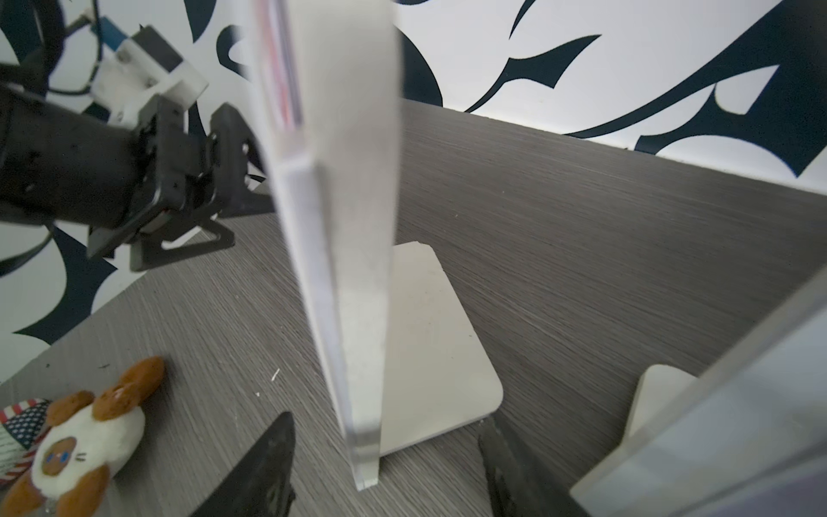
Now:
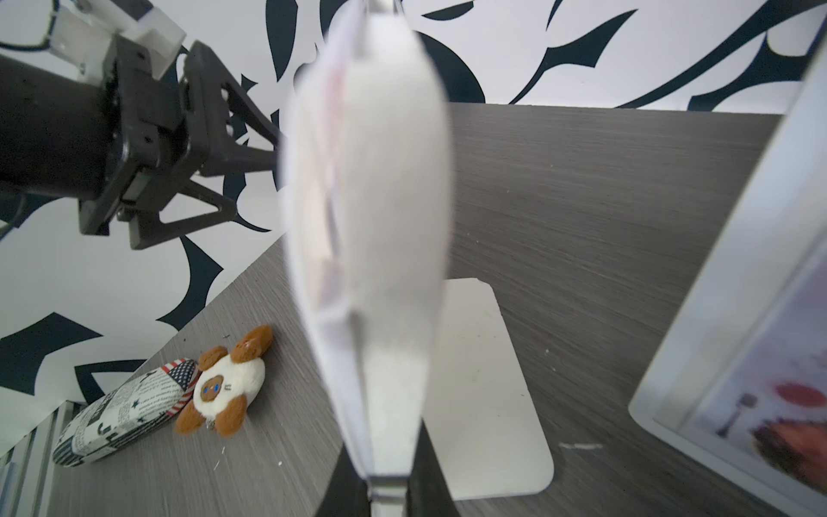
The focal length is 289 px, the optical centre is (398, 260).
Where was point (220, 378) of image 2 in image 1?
[72, 441]
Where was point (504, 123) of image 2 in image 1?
[459, 134]
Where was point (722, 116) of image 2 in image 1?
[665, 163]
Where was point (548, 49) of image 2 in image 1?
[510, 60]
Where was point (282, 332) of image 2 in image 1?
[178, 368]
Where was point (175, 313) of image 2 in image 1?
[45, 324]
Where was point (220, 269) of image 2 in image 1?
[112, 269]
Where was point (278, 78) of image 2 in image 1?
[195, 39]
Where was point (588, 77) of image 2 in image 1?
[546, 97]
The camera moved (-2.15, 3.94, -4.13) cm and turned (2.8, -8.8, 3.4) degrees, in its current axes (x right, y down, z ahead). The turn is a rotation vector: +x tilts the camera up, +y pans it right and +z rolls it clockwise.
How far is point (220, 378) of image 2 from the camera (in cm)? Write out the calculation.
Match in image 1: (72, 441)
Lens distortion: small, but non-square pixels can throw off triangulation
Depth ≈ 26.7 cm
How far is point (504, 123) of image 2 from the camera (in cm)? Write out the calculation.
Match in image 1: (459, 134)
Lens distortion: small, but non-square pixels can throw off triangulation
Depth ≈ 41.6 cm
